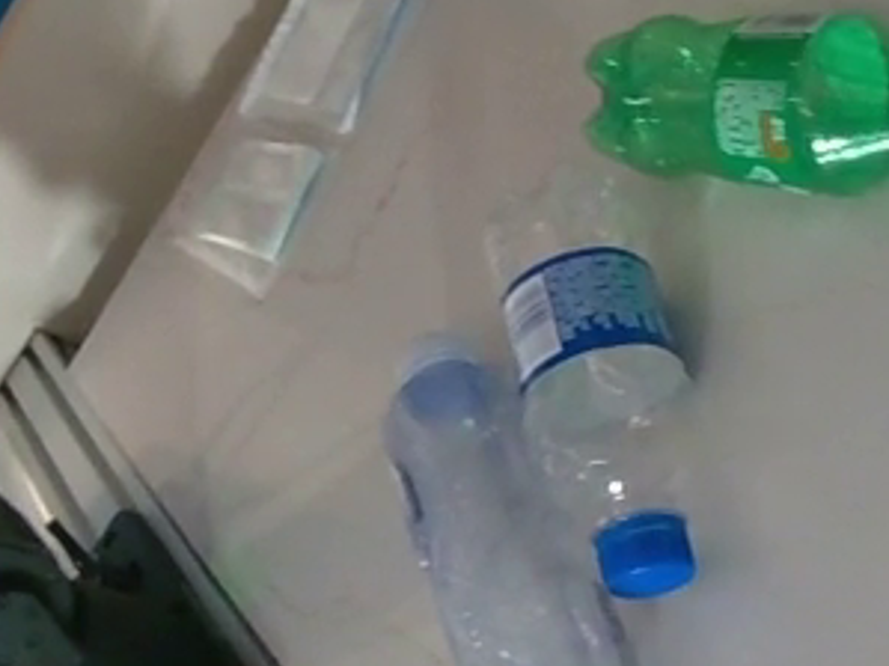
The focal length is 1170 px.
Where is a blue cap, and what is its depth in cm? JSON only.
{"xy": [646, 557], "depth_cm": 36.1}
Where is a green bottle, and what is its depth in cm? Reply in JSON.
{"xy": [798, 102], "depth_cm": 37.2}
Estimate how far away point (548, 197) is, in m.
0.442
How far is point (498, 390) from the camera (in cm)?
43.9
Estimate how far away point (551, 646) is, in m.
0.368
